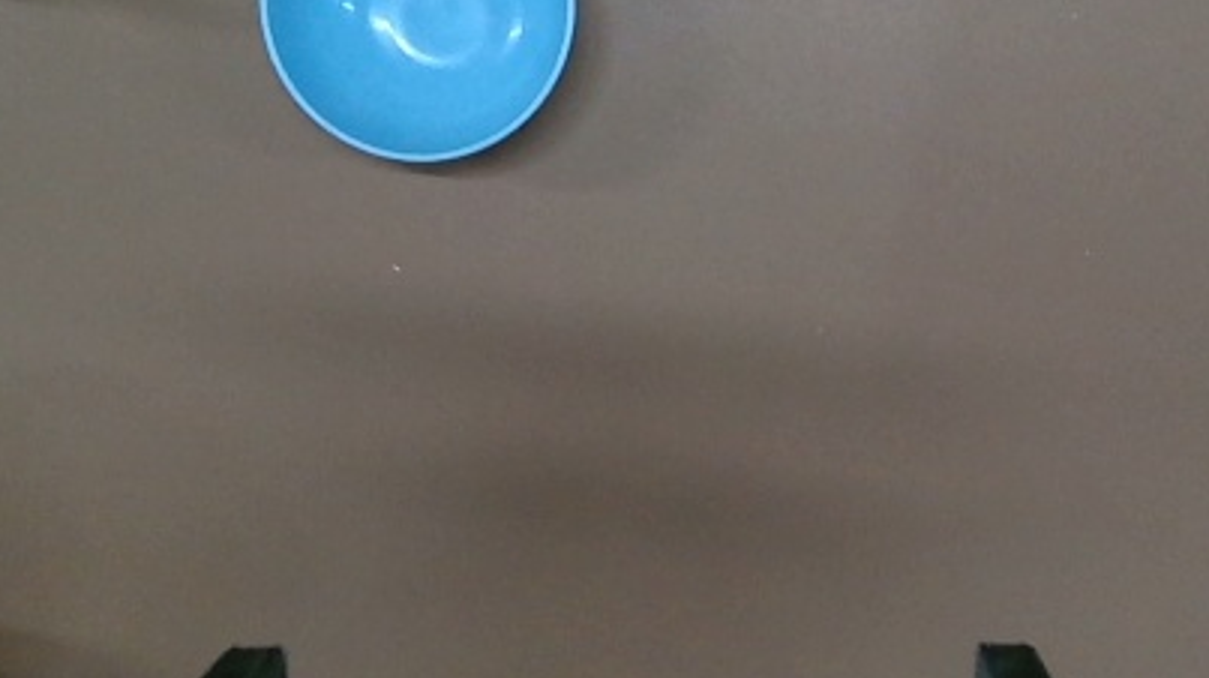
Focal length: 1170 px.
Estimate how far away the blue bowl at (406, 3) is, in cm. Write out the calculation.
Real size ≈ 13.3 cm
Endpoints: (262, 3), (574, 3)
Size in the image = 574 - 262 = 312 px
Distance from the camera = focal length * real size / size in the image = 1170 * 13.3 / 312 = 49.9 cm
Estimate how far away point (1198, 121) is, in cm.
55.6
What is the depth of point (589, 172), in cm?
55.6
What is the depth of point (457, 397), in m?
0.568
